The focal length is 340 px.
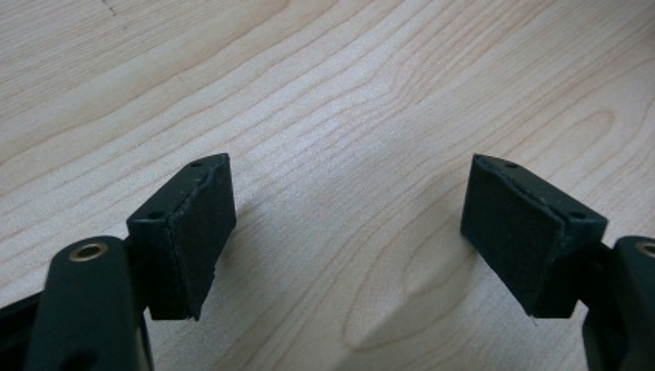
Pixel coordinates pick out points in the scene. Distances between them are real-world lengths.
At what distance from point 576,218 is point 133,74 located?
14.7 cm

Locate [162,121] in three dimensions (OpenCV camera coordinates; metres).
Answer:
(-0.060, -0.023, 0.121)

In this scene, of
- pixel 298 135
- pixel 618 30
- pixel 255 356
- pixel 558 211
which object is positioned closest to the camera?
pixel 558 211

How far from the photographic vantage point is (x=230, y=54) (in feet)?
0.44

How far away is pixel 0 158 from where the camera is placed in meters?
0.11

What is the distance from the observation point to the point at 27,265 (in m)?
0.10

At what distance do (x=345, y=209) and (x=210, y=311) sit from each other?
0.165 ft

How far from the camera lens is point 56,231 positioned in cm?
10.4

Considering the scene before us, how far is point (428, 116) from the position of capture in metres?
0.12

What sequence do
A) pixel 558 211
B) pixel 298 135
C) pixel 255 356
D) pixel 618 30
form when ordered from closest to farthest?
pixel 558 211
pixel 255 356
pixel 298 135
pixel 618 30

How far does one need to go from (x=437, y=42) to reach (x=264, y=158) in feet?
0.29

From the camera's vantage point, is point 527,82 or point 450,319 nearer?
point 450,319

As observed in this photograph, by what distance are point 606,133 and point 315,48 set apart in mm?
114

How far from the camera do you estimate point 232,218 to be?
10.3 cm

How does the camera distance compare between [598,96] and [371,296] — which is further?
[598,96]

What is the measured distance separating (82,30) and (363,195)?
0.445 feet

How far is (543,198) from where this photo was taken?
0.220ft

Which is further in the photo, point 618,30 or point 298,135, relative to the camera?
point 618,30

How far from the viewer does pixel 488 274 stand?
0.335 ft

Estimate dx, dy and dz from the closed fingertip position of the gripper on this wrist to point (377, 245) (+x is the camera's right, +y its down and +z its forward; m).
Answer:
(0.011, 0.023, -0.003)

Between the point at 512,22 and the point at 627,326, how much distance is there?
135 millimetres

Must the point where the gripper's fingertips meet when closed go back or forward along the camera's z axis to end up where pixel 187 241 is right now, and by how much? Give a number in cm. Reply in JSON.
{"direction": "back", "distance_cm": 3.9}

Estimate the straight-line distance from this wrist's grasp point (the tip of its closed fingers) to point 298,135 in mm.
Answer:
23

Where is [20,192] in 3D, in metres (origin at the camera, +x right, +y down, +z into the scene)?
(-0.101, 0.002, 0.109)

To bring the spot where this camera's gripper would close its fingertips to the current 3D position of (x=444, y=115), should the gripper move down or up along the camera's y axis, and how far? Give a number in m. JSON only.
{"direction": "up", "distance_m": 0.022}

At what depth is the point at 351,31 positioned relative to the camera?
0.462 ft

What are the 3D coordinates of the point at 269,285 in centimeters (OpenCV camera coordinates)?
(-1.7, 2.9, 9.9)
